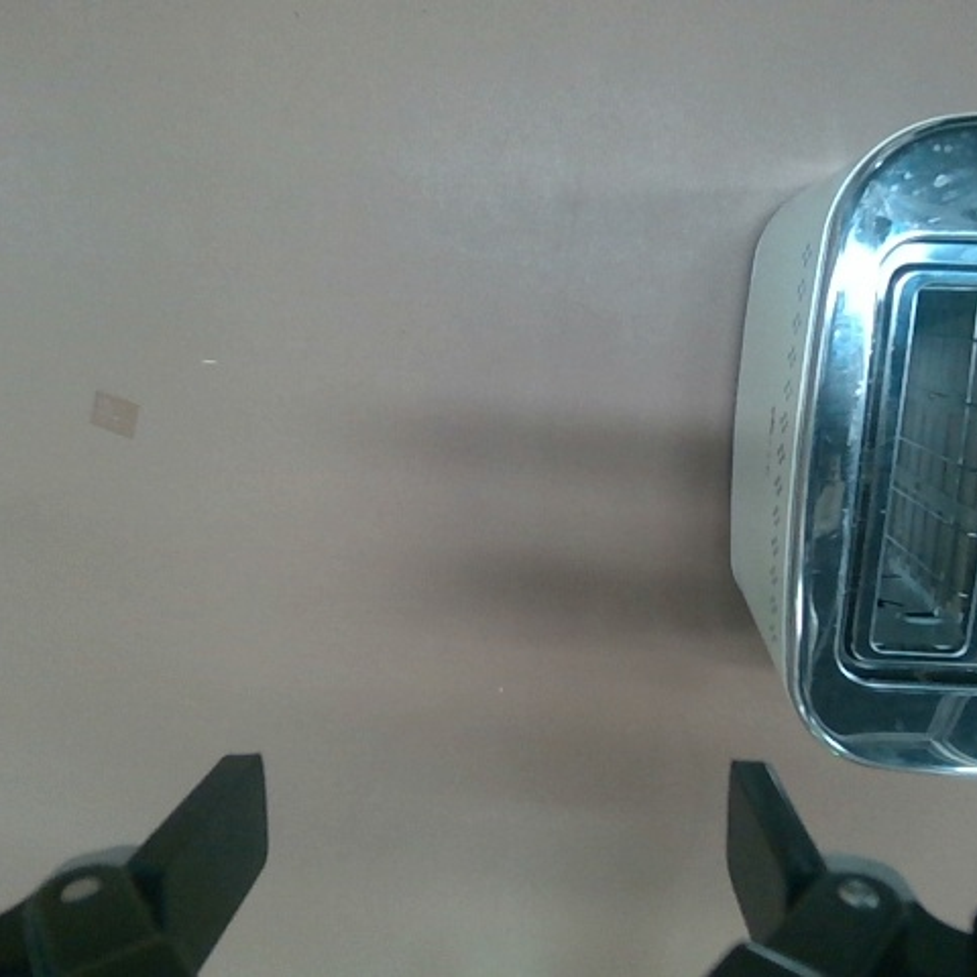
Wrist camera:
Q: In this picture, the toaster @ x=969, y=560 is left of the gripper or right?
A: Right
